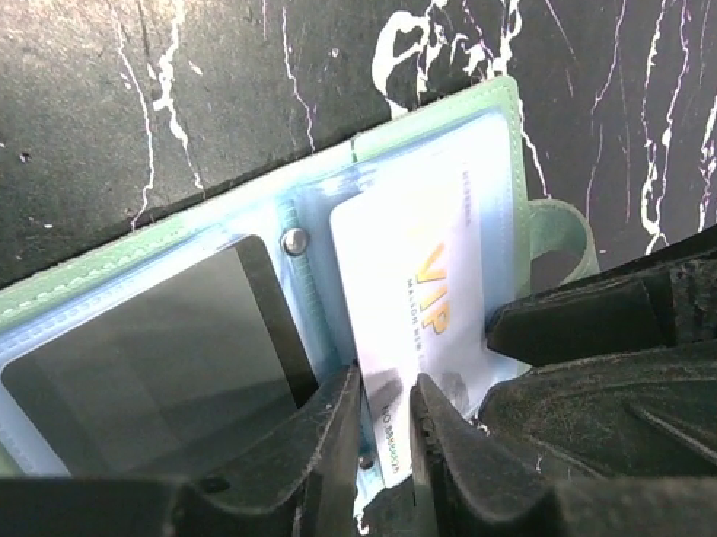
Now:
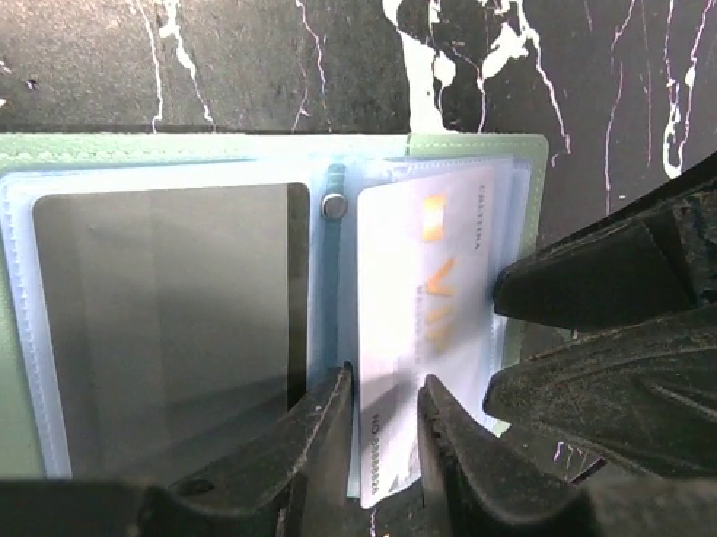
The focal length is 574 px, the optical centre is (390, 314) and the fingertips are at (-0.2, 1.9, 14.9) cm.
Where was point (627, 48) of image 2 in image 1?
[606, 112]
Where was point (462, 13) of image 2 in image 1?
[449, 82]
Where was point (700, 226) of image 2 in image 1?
[692, 292]
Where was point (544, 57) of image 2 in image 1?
[527, 122]
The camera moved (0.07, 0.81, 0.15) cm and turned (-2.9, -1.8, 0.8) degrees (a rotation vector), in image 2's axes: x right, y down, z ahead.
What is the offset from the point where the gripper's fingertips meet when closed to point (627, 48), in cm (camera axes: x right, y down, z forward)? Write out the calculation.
Match in image 1: (606, 112)
Lens distortion: small
Without the rotation = (606, 112) rotated by (2.9, 1.8, -0.8) degrees = (628, 73)
Disparity in y = 73 - 48 = 25 px
Pixels from centre = 73 - 314 = -241 px
Depth = (focal length · move down - pixels from centre · move ahead) / disparity = (574 · 0.81 - (-241) · 0.15) / 25 = (464.94 - (-36.15)) / 25 = 501.09 / 25 = 20.0 cm
Right of the camera ≈ 8.4 cm
Down from the camera ≈ -9.4 cm
From the fingertips = (right, down, depth) - fingertips = (8.4, -9.4, 20.0) - (-0.2, 1.9, 14.9) = (8.6, -11.3, 5.1) cm
Between the fingers? no
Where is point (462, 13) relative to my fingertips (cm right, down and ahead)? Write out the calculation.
Match in image 1: (449, 82)
Lens distortion: small
Without the rotation = (449, 82) rotated by (2.9, 1.8, -0.8) degrees = (465, 46)
Disparity in y = 46 - 13 = 33 px
Pixels from centre = 46 - 314 = -268 px
Depth = (focal length · move down - pixels from centre · move ahead) / disparity = (574 · 0.81 - (-268) · 0.15) / 33 = (464.94 - (-40.2)) / 33 = 505.14 / 33 = 15.3 cm
Right of the camera = (x - centre x) · depth / focal length = (462 - 390) · 15.3 / 574 = 1.9 cm
Down from the camera = (y - centre y) · depth / focal length = (13 - 314) · 15.3 / 574 = -8.0 cm
From the fingertips = (right, down, depth) - fingertips = (1.9, -8.0, 15.3) - (-0.2, 1.9, 14.9) = (2.1, -9.9, 0.4) cm
Between the fingers? no
